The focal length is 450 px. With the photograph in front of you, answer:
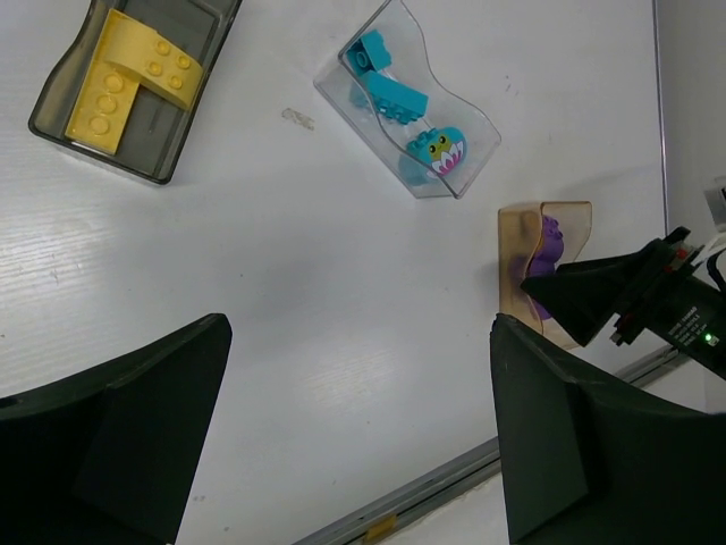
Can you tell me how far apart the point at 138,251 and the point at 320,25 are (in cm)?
25.0

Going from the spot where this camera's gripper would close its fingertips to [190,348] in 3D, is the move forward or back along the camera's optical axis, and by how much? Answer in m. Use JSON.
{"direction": "back", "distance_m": 0.033}

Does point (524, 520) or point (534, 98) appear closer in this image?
point (524, 520)

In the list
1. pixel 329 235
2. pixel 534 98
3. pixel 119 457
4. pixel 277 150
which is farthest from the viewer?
pixel 534 98

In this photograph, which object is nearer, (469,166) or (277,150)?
(277,150)

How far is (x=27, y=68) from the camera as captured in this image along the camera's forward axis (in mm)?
299

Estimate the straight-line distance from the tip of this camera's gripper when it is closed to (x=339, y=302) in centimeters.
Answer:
27.4

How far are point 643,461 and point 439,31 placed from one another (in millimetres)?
480

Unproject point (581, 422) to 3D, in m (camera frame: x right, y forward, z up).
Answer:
(0.039, 0.079, -0.026)

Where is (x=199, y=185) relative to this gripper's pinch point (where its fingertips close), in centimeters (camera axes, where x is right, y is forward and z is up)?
(-12.5, 20.7, 9.0)

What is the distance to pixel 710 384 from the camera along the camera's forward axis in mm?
728

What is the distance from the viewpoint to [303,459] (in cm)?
41.8

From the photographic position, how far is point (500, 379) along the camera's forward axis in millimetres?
129

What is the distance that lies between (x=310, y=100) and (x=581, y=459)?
37.7 centimetres

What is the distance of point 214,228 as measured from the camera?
364 mm

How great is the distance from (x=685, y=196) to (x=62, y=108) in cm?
81.6

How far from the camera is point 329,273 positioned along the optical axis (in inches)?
16.35

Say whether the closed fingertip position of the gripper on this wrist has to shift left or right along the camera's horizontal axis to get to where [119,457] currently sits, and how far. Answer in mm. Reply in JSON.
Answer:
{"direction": "left", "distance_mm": 41}

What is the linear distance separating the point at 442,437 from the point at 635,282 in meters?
0.264

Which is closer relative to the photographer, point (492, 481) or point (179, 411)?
point (179, 411)

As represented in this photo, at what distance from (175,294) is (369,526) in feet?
0.999

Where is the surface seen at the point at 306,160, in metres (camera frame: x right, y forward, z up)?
(-0.050, 0.397, 0.103)

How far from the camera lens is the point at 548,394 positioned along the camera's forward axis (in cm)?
9.4

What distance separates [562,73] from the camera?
0.540 metres

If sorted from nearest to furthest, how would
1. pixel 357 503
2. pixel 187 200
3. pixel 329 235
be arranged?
pixel 187 200 → pixel 329 235 → pixel 357 503

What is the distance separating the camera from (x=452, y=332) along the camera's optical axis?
1.604 ft

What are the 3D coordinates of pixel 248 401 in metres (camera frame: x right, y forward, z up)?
(-0.100, 0.389, -0.109)
